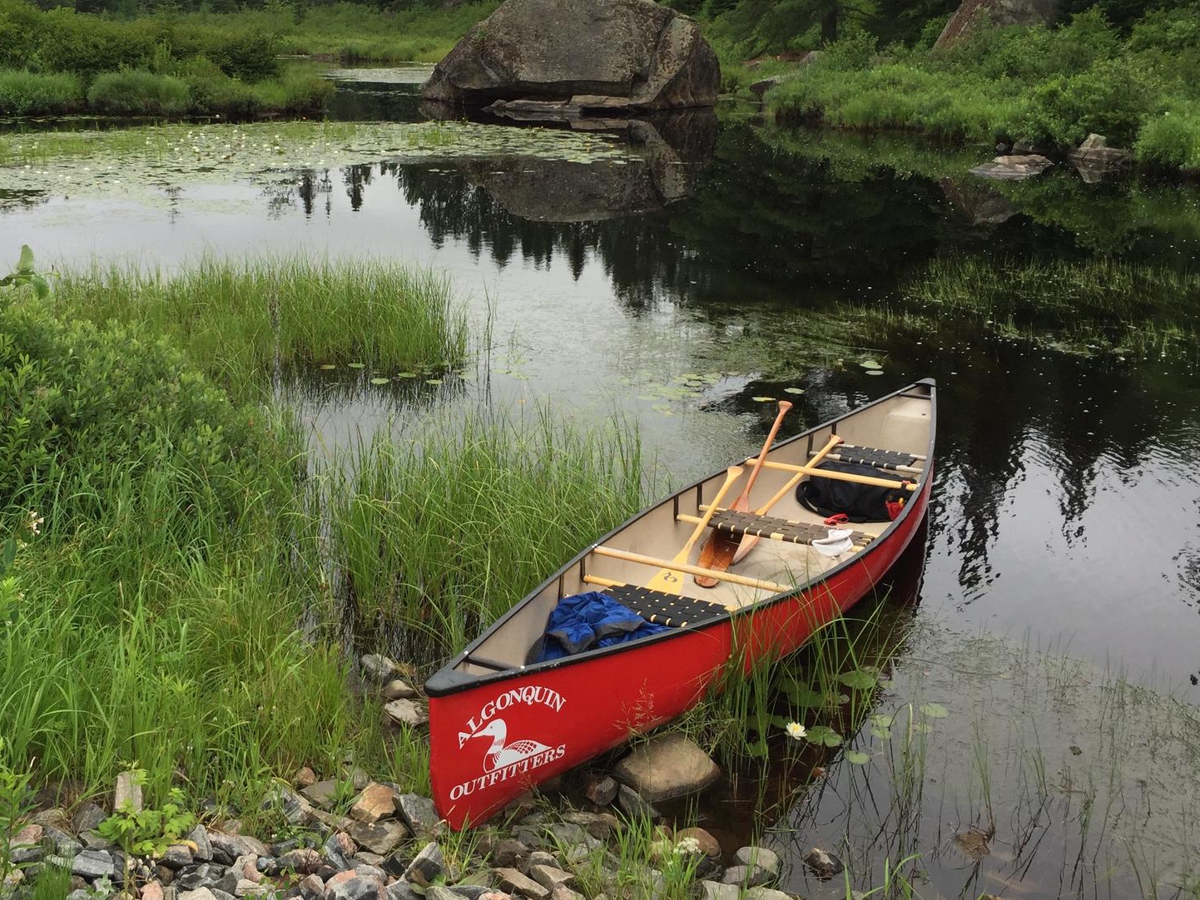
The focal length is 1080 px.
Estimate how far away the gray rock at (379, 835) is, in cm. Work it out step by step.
Endpoints: (352, 838), (409, 833)
Actual size ≈ 21.3 cm
Size in the image = √((409 − 352)² + (838 − 833)²) = 57 px
Depth = focal length × actual size ÷ size in the image = 1080 × 21.3 ÷ 57 = 403.6 cm
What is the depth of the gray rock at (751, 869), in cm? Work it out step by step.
Endpoints: (725, 871), (778, 871)
Actual size ≈ 21.1 cm
Size in the image = 778 − 725 = 53 px
Depth = focal length × actual size ÷ size in the image = 1080 × 21.1 ÷ 53 = 430.0 cm
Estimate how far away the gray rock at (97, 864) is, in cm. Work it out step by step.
Endpoints: (71, 864), (122, 866)
Actual size ≈ 15.9 cm
Size in the image = √((122 − 71)² + (866 − 864)²) = 51 px
Depth = focal length × actual size ÷ size in the image = 1080 × 15.9 ÷ 51 = 336.7 cm
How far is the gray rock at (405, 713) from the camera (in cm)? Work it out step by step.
Endpoints: (383, 713), (426, 713)
Actual size ≈ 20.2 cm
Size in the image = 426 − 383 = 43 px
Depth = focal length × actual size ÷ size in the image = 1080 × 20.2 ÷ 43 = 507.3 cm
